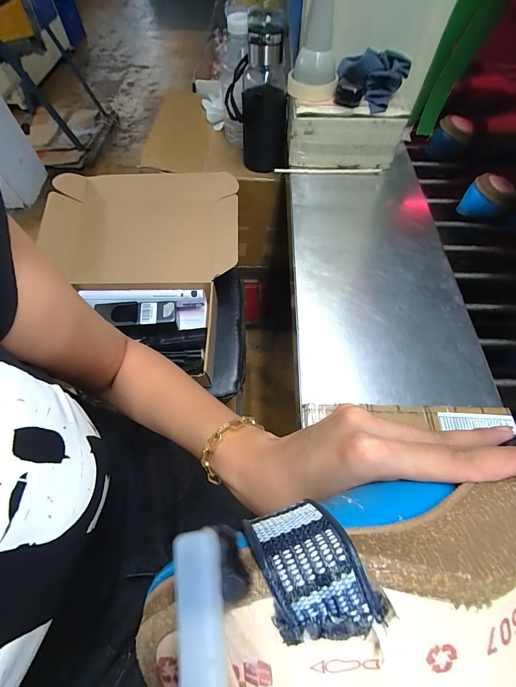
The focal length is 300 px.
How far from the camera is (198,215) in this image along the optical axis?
2.384 ft

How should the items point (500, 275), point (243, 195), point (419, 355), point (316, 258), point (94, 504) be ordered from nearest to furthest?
point (94, 504)
point (419, 355)
point (316, 258)
point (500, 275)
point (243, 195)

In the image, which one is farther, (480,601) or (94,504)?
(94,504)

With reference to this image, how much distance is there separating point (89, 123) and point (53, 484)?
9.167 ft

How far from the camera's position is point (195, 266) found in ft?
2.563

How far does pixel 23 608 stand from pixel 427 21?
867mm

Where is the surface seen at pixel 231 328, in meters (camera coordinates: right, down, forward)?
(-0.058, -0.034, 0.649)

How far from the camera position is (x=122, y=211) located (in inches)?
28.50

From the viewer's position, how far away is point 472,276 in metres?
0.506

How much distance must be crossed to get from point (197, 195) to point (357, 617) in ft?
2.511

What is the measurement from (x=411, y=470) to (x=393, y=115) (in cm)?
60.1

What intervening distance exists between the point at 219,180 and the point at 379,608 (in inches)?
29.17

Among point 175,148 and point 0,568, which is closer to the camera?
point 0,568

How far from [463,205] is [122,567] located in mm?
755

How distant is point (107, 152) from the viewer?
1.969 meters

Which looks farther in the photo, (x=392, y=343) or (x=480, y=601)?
(x=392, y=343)

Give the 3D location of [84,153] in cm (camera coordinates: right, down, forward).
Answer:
(-110.3, -121.5, 193.2)

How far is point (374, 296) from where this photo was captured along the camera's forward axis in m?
0.421

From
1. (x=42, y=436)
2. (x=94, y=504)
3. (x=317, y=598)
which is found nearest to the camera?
(x=317, y=598)

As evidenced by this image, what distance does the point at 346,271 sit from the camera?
0.442m

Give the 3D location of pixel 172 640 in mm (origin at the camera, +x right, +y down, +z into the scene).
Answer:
(-29, 101, 100)

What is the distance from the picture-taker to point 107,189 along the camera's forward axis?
698mm

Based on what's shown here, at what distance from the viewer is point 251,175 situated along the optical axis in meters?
0.705
